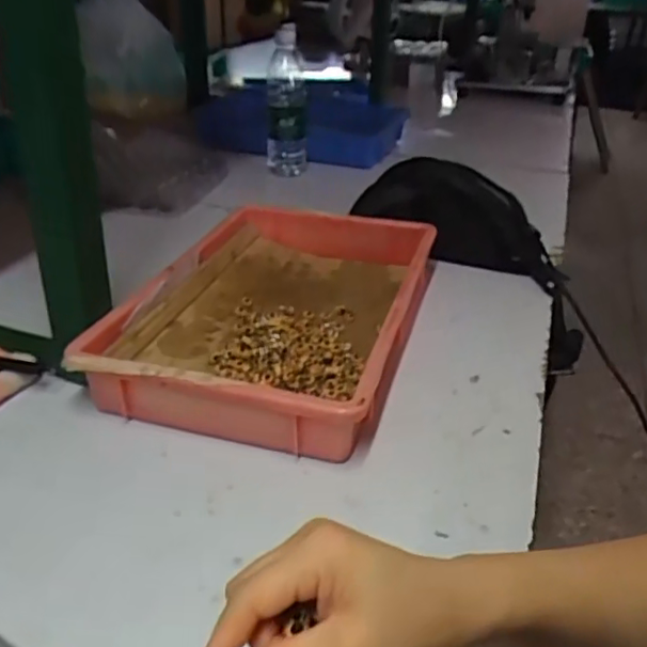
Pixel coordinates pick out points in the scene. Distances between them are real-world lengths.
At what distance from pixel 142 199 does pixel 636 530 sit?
4.148ft

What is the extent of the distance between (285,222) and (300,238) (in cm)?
2.7

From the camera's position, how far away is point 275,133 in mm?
1065

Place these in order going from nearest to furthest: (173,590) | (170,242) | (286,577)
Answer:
(286,577), (173,590), (170,242)

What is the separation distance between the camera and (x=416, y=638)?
27.9cm

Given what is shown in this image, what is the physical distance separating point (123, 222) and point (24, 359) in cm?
40.8

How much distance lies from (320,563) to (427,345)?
1.316ft

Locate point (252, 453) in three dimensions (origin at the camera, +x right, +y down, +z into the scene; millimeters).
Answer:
(-56, 101, 499)

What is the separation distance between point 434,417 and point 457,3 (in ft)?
7.832

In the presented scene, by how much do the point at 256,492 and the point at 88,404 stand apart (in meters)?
0.184

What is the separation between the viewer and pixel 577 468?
5.021 feet

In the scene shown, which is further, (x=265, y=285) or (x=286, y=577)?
(x=265, y=285)

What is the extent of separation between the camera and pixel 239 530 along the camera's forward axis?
1.419 ft

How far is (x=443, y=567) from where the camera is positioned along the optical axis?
0.987 ft

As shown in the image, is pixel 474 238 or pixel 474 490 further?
pixel 474 238

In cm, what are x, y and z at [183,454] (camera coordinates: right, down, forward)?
(-10.9, 10.1, 49.3)

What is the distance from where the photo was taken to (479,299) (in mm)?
746

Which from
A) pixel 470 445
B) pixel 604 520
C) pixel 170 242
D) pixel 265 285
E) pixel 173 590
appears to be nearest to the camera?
pixel 173 590

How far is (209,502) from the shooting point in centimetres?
45.4

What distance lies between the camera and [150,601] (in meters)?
0.392

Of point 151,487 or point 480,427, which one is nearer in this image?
point 151,487

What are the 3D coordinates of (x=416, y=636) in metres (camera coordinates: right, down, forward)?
(0.041, 0.137, 0.279)

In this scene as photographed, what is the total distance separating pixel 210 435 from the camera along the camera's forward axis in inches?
20.37
